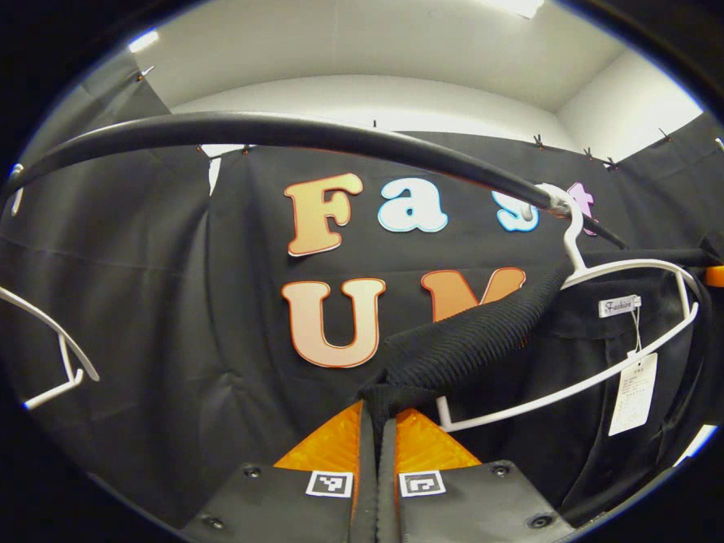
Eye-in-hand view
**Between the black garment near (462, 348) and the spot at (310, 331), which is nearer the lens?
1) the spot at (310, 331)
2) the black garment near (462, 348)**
2

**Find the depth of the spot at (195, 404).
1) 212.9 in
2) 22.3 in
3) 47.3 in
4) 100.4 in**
2

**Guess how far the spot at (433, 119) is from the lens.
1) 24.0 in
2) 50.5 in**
2

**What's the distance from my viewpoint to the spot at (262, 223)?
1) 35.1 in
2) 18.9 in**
1

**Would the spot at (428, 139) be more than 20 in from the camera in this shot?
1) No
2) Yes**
2

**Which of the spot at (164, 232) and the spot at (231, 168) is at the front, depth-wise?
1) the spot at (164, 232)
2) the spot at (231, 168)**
1

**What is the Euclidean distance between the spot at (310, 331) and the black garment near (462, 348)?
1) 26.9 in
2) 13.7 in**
1

